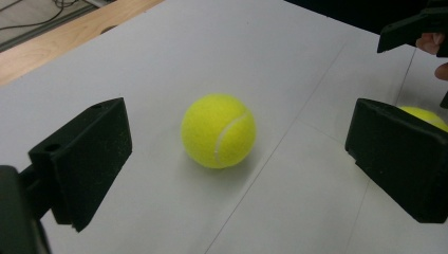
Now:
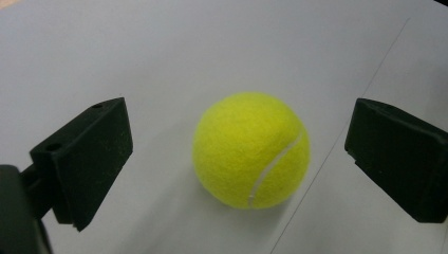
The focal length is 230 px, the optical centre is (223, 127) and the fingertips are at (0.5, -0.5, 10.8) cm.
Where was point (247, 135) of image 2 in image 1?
[210, 113]
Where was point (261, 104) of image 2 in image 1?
[219, 97]
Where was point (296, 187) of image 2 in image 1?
[247, 148]
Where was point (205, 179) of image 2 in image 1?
[188, 147]
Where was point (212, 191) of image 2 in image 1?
[193, 154]
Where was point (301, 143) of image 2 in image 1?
[245, 119]
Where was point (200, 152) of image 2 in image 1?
[184, 130]
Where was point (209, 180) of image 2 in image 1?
[191, 146]
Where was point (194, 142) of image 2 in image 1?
[181, 125]
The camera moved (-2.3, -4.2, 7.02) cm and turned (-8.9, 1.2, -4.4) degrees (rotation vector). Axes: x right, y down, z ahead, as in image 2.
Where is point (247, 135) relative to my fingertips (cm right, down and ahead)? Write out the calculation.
In image 1: (210, 113)
Lens distortion: small
Corrected for the turn = (210, 113) rotated by (8.9, -1.2, 4.4) degrees = (207, 75)
Shift in y = 75 - 135 = -60 px
Pixels from centre = 75 - 127 = -52 px
Depth = (focal length × move down - pixels from centre × move ahead) / shift = (230 × (-4.2) - (-52) × 7.02) / (-60) = (-966 - (-365.04)) / (-60) = -600.96 / (-60) = 10.0 cm
Right of the camera = (x - centre x) × depth / focal length = (247 - 223) × 10.0 / 230 = 1.0 cm
Down from the camera = (y - centre y) × depth / focal length = (135 - 127) × 10.0 / 230 = 0.3 cm
From the fingertips = (right, down, depth) - fingertips = (1.0, 0.3, 10.0) - (0.5, -0.5, 10.8) = (0.5, 0.8, -0.8) cm
Would the fingertips close on that exact spot? yes
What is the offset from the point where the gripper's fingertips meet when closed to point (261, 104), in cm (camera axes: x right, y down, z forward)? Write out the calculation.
In image 1: (219, 97)
Lens distortion: small
Corrected for the turn = (219, 97) rotated by (8.9, -1.2, 4.4) degrees = (218, 59)
Shift in y = 59 - 104 = -45 px
Pixels from centre = 59 - 127 = -68 px
Depth = (focal length × move down - pixels from centre × move ahead) / shift = (230 × (-4.2) - (-68) × 7.02) / (-45) = (-966 - (-477.36)) / (-45) = -488.64 / (-45) = 10.9 cm
Right of the camera = (x - centre x) × depth / focal length = (261 - 223) × 10.9 / 230 = 1.8 cm
Down from the camera = (y - centre y) × depth / focal length = (104 - 127) × 10.9 / 230 = -1.1 cm
From the fingertips = (right, down, depth) - fingertips = (1.8, -1.1, 10.9) - (0.5, -0.5, 10.8) = (1.3, -0.6, 0.1) cm
Would the fingertips close on that exact spot? yes
